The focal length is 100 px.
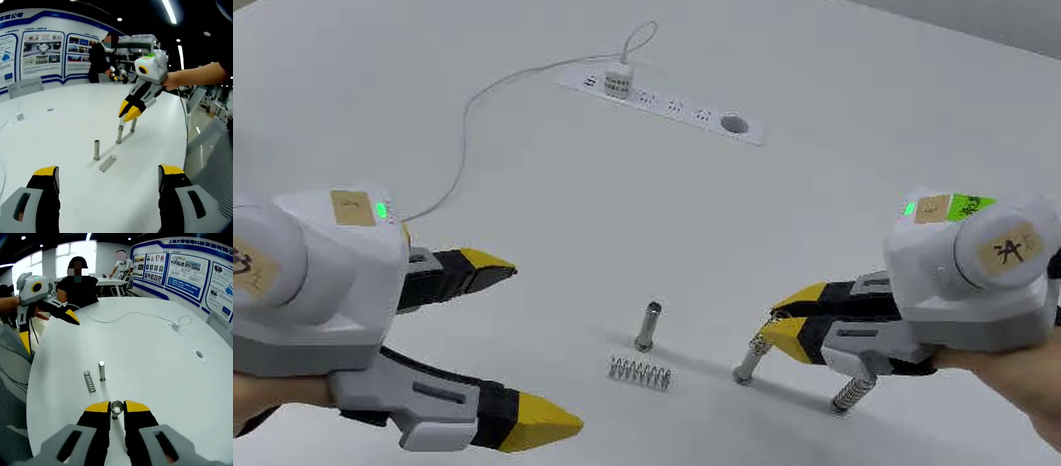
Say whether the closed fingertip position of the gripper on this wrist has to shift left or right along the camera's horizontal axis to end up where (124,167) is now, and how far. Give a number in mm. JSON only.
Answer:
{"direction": "right", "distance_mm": 29}

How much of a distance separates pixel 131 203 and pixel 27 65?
227.8cm

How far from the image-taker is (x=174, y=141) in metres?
0.343

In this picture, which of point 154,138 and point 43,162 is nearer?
point 43,162

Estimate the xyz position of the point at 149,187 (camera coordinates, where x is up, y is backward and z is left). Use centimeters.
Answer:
(-15.3, -17.9, -7.6)

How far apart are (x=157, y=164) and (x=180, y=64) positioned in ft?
16.993

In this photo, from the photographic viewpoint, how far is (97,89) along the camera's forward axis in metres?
0.992

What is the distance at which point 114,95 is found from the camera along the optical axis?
822 mm

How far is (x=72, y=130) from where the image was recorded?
328 mm

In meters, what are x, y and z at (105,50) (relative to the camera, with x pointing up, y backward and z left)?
(1.025, -1.360, 0.146)

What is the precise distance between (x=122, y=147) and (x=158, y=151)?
0.117 m

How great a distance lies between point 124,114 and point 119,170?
14.3cm

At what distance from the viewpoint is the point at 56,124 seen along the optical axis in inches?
13.66

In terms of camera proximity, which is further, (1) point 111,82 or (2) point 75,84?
(2) point 75,84

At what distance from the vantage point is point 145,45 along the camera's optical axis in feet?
7.002

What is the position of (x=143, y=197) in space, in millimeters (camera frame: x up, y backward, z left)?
(-162, -155, -58)

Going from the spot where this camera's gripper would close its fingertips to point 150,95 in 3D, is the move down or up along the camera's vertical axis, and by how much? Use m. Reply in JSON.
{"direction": "up", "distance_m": 0.112}

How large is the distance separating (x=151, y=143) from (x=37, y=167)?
34.5 centimetres

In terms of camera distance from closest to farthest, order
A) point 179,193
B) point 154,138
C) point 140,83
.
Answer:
point 179,193 → point 140,83 → point 154,138

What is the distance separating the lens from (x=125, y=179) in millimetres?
198

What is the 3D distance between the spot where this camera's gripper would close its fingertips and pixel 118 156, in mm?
151

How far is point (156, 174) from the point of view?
0.693 feet

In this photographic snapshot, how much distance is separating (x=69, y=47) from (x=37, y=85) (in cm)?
152.6

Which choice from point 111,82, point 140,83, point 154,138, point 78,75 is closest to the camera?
point 140,83

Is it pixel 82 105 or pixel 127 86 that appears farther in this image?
pixel 127 86

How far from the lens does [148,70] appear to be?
8.57 inches

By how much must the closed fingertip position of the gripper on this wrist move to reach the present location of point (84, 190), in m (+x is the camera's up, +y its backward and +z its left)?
(-0.084, -0.044, 0.052)
